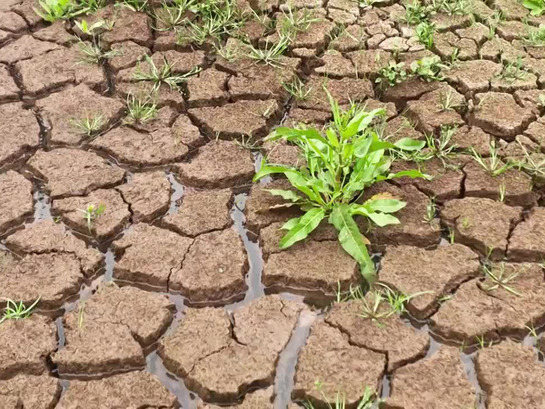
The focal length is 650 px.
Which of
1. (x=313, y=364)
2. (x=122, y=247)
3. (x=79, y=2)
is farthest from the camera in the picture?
(x=79, y=2)

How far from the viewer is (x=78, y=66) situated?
12.2 ft

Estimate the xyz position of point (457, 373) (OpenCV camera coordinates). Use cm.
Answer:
(66, 60, 230)

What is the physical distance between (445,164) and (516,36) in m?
1.30

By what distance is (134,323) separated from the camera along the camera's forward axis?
2.47 metres

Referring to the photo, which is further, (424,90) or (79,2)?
(79,2)

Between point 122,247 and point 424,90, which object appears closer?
point 122,247

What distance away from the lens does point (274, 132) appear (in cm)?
316

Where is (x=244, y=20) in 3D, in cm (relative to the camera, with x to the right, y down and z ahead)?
(-17, -112, 398)

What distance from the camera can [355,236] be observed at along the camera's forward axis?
2.68 meters

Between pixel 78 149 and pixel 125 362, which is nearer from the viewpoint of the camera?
pixel 125 362

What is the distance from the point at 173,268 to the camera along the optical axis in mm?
2677

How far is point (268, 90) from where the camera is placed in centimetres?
351

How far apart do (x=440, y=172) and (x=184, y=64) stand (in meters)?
1.58

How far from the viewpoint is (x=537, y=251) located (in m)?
2.68

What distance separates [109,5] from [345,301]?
8.66 ft

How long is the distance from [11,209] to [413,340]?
5.96 ft

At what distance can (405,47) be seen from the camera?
12.4 ft

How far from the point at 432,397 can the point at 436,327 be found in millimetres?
313

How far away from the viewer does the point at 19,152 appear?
126 inches

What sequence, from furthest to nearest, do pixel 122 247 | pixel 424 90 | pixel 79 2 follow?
pixel 79 2, pixel 424 90, pixel 122 247

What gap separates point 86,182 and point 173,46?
118 cm

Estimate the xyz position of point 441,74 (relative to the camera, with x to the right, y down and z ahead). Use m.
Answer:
(0.94, -0.72, 3.58)
